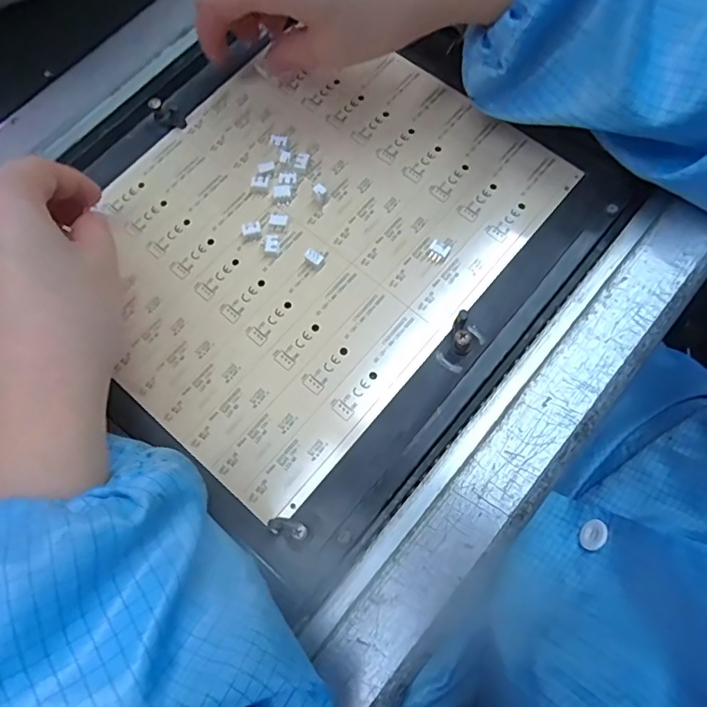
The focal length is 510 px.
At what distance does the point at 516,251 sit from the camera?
0.28 meters

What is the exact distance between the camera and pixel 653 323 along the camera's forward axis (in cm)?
25.6

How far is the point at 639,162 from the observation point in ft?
0.87

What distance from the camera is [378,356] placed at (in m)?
0.27

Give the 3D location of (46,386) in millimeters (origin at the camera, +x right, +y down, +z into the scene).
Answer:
(-107, 11, 178)

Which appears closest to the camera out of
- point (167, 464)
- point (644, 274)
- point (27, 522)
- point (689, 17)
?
point (27, 522)

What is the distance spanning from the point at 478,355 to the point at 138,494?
174mm

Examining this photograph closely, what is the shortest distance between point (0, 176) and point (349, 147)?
181mm

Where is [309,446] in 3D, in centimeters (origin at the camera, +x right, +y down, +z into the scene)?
(-2.2, 4.7, 25.5)

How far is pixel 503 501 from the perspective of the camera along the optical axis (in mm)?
234

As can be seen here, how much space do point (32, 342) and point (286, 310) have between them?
125mm

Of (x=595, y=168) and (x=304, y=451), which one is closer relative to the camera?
(x=304, y=451)

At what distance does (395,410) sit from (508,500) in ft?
0.22

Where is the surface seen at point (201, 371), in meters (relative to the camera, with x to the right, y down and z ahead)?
(-0.080, 0.010, 0.267)

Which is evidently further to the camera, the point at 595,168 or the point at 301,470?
the point at 595,168

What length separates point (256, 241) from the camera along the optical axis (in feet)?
0.94

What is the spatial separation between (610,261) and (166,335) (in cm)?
24.0

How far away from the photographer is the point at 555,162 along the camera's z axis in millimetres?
299

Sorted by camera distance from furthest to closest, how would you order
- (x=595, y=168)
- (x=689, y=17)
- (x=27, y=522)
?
(x=595, y=168) → (x=689, y=17) → (x=27, y=522)

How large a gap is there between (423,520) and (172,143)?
26.0 centimetres

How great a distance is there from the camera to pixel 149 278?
0.28 m

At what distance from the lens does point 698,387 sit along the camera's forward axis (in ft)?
1.58

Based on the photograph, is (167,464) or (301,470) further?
(301,470)
